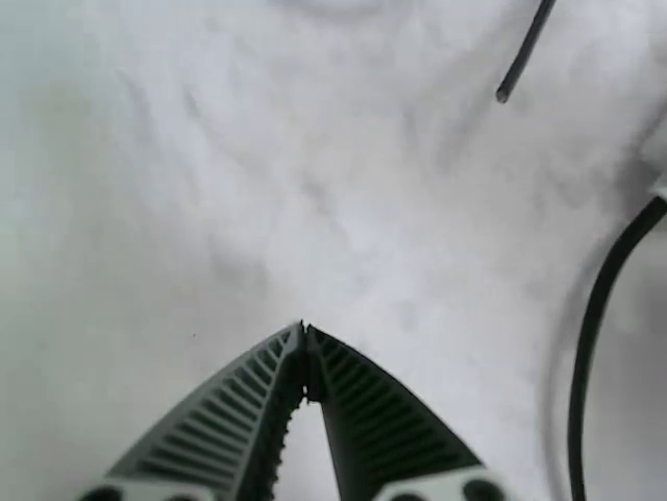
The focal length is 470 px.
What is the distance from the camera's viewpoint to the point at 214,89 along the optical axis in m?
0.165

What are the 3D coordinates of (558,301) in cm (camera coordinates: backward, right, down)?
(-15.0, 7.1, 1.6)

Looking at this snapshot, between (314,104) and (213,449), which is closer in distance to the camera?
(213,449)

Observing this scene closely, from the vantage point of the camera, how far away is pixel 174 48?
0.167 m

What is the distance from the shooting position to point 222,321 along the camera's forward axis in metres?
0.169

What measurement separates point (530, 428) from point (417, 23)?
0.446 feet

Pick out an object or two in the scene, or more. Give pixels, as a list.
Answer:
- thick cord (593, 324)

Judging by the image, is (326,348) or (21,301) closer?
(326,348)

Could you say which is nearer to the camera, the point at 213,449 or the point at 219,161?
the point at 213,449

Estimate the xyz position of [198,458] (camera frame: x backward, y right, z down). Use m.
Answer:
(-0.079, -0.023, 0.035)

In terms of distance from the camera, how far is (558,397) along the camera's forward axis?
151mm

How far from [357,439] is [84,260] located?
0.447 feet

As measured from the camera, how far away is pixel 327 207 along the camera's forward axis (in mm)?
161

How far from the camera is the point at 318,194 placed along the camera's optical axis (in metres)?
0.161

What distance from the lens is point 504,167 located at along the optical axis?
0.151m

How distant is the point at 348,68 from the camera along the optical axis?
0.515 feet

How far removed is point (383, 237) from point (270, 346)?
0.062 m

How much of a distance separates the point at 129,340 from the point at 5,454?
7.3 cm
